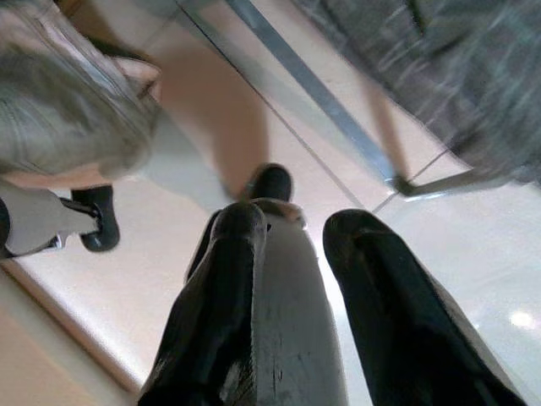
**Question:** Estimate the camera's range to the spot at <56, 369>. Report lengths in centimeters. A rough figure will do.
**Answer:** 69 centimeters.

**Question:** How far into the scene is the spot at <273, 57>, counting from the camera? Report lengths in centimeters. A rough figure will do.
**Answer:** 61 centimeters.

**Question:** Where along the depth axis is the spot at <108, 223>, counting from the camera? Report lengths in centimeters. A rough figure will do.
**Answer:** 65 centimeters.

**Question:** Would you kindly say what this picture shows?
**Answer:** It shows a downward view of dark gripper fingers above a pale tiled floor, with pieces of fabric and a metal bar nearby.

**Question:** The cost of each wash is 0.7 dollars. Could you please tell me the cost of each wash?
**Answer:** 0.7 dollars

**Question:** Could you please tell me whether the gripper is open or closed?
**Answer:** It is open.

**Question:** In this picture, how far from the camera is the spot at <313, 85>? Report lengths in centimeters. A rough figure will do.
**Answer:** 61 centimeters.

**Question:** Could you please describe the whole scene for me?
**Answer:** The camera looks down past dark gripper fingers at a pale, shiny tiled floor. A greyish-green fabric item is at the upper left and a dark grey patterned fabric is at the upper right, with a metal bar running near it. Shadows fall across the tiles, and a light reflects off the floor on the right.

